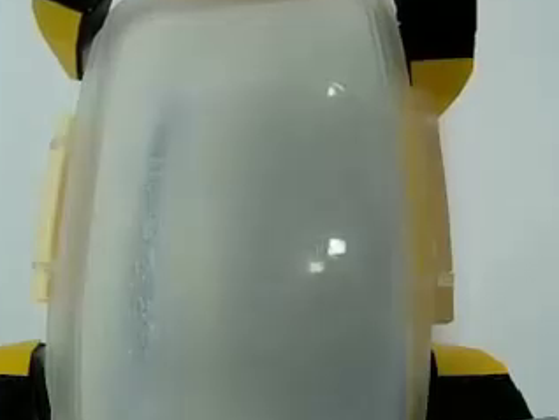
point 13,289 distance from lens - 17.2 cm
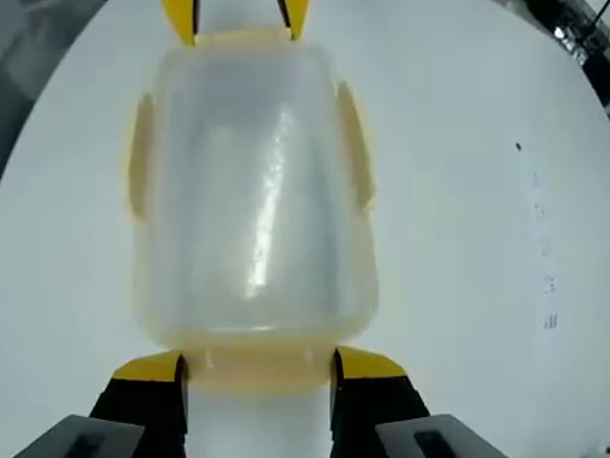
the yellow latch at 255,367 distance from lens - 11.7 cm
